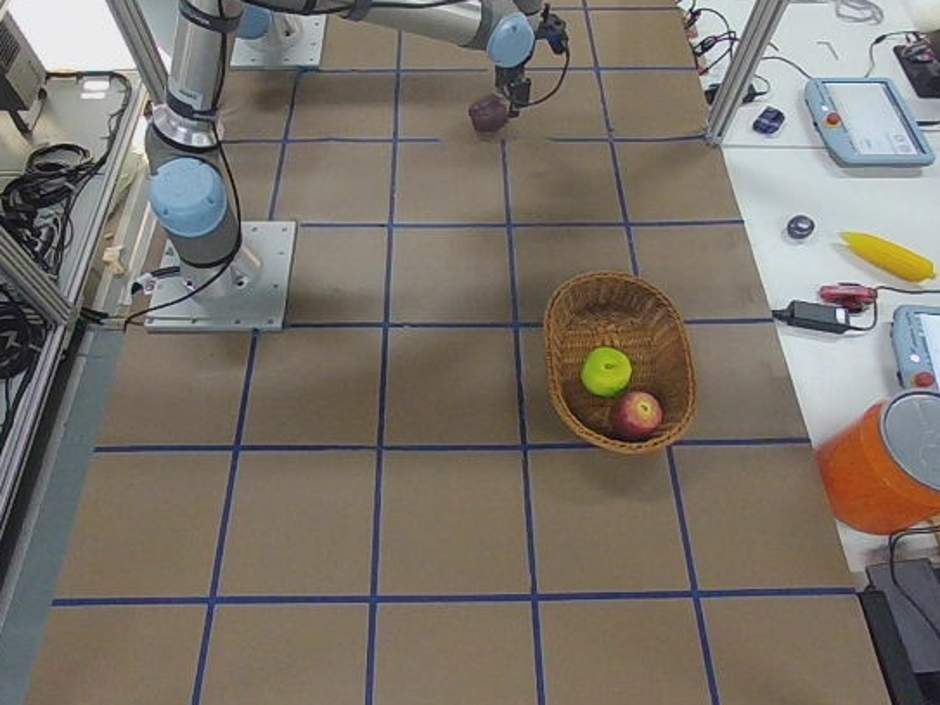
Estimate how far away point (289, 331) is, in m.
1.18
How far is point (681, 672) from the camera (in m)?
0.89
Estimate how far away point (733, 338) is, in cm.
115.5
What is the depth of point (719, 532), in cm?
98.7
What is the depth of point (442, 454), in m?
1.05
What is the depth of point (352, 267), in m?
1.25
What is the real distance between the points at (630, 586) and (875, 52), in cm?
160.9
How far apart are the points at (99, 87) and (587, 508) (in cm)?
257.8
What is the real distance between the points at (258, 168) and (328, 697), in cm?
103.4
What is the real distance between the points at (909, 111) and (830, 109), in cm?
20.5
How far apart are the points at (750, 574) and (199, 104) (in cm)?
112.6
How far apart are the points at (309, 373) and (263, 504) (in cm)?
24.1
